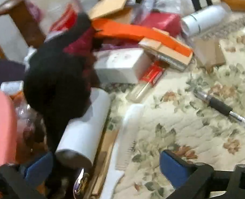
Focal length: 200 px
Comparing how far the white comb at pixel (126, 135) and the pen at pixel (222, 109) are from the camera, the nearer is the pen.
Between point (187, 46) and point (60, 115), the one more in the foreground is point (60, 115).
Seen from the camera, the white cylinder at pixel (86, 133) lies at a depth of 20.8cm.
